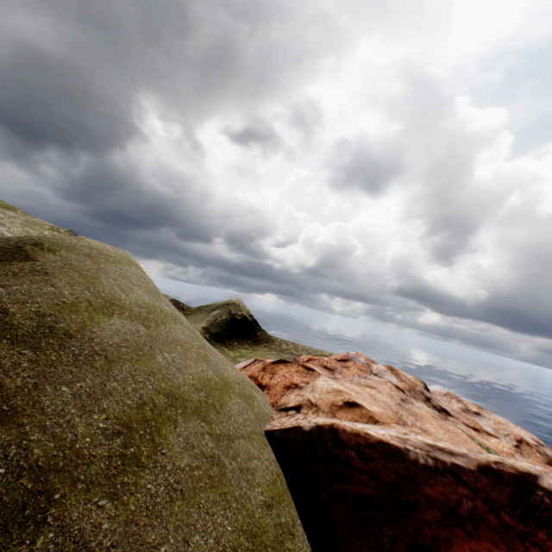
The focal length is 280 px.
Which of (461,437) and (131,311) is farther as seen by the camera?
(461,437)

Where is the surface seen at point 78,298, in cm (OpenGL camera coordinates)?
(-567, -66, -791)

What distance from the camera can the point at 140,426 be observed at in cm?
632

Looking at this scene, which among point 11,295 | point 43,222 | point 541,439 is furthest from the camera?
point 541,439

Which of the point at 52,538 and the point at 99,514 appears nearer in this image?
the point at 52,538

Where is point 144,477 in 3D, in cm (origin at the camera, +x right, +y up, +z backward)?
(-269, -412, -564)

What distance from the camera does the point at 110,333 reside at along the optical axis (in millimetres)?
7672

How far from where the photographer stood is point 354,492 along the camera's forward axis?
30.1 ft

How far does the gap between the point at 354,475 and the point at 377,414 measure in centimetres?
401

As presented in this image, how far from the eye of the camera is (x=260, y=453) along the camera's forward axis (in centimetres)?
885

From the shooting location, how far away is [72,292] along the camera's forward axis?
796cm

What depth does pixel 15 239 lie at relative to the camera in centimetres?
915

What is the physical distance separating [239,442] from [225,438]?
0.59 metres

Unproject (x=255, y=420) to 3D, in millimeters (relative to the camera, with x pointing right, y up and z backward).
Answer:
(-743, -5296, -10117)

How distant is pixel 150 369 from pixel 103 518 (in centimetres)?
338

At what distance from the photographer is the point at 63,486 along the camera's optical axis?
473 centimetres

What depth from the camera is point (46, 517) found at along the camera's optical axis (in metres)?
4.35

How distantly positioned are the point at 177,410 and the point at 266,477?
3477mm

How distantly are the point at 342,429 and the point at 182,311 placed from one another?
27361 millimetres

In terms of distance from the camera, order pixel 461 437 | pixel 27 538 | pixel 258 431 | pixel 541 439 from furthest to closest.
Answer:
pixel 541 439 → pixel 461 437 → pixel 258 431 → pixel 27 538

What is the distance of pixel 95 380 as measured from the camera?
639cm

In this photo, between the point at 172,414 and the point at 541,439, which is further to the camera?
the point at 541,439

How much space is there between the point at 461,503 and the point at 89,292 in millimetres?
13772
